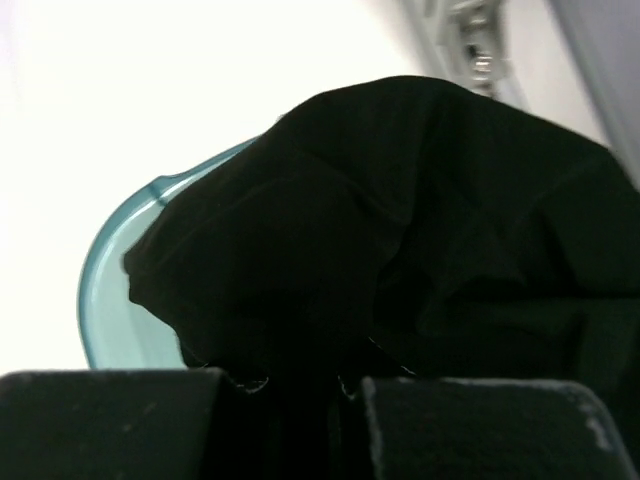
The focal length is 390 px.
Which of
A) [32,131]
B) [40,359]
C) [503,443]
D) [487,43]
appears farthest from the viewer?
[32,131]

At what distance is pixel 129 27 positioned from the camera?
360 mm

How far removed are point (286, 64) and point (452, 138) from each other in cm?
20.7

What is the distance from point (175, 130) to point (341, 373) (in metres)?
0.319

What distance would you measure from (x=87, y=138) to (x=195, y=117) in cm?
10.4

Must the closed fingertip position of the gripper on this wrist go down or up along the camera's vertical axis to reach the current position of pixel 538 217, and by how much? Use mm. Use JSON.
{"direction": "up", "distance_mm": 32}

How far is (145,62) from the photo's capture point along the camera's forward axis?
0.352 m

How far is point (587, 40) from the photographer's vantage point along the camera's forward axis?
0.315 metres

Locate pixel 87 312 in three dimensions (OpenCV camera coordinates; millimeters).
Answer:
(-143, 43, 239)

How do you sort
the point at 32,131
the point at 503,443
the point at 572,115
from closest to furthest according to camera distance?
the point at 503,443 < the point at 572,115 < the point at 32,131

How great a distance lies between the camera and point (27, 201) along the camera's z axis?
0.350 metres

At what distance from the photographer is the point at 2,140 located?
36.2cm

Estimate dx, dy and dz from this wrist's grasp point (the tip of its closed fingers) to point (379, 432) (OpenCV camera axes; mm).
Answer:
(9, -5, -118)

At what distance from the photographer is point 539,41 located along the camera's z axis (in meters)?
0.307

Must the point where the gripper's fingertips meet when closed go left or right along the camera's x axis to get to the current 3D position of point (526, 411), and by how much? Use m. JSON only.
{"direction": "right", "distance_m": 0.021}

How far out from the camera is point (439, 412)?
0.032 meters

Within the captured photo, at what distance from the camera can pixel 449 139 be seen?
17.8 cm

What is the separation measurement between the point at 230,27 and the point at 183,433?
0.382 meters

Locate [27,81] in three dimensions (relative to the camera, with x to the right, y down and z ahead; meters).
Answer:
(-0.277, -0.154, 0.367)

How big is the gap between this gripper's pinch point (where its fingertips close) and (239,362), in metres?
0.069

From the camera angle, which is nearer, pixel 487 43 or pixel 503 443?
pixel 503 443

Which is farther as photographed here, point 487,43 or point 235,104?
point 235,104

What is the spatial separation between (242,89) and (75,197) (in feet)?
0.578

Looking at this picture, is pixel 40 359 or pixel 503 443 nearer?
pixel 503 443

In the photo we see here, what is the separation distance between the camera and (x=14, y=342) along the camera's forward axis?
0.334 m

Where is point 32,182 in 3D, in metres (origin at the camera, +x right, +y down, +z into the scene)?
(-0.261, -0.055, 0.352)

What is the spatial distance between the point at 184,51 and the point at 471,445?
39.2cm
